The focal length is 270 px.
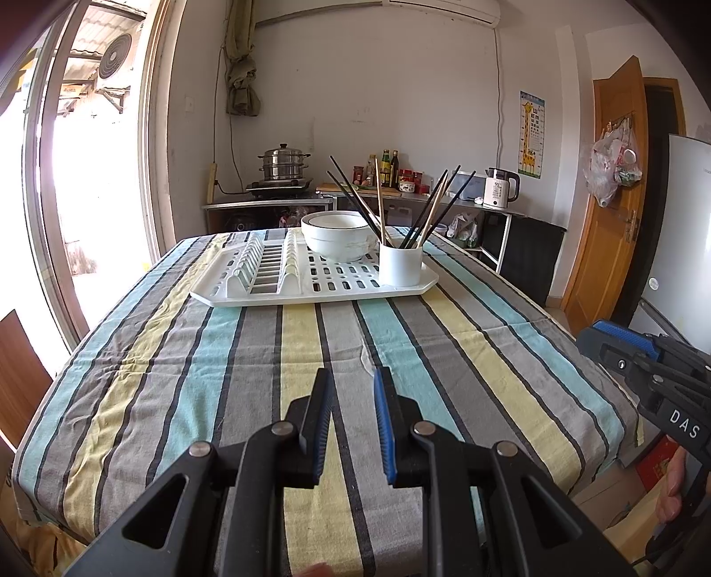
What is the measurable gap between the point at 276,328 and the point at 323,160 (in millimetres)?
1638

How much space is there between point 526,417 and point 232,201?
154.6 centimetres

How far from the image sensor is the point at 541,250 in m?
1.671

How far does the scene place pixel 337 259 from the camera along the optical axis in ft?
1.639

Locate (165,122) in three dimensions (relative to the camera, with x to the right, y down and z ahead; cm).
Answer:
(-85.4, -83.8, 81.9)

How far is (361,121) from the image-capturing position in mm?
1499

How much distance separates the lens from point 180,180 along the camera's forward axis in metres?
1.052

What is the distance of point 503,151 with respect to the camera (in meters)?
1.522

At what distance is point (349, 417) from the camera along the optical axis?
0.715 feet

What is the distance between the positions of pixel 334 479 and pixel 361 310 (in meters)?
0.236

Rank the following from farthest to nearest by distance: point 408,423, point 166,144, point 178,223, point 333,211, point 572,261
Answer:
point 572,261, point 178,223, point 166,144, point 333,211, point 408,423

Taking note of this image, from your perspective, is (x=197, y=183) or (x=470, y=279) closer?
(x=470, y=279)

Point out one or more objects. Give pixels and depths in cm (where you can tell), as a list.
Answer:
- white bowl (335,235): 45.1 cm
- striped tablecloth (221,377): 24.6 cm
- white cup (400,265): 40.0 cm
- kettle (502,189): 125.6 cm
- white drying rack (248,291): 39.0 cm
- wooden door (617,203)

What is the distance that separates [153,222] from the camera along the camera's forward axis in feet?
3.343

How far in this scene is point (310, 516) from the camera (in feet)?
0.453

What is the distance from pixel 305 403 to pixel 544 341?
14.49 inches

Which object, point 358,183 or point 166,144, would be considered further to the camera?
point 358,183

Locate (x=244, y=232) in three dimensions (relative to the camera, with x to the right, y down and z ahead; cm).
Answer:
(-29.6, -20.1, 70.2)
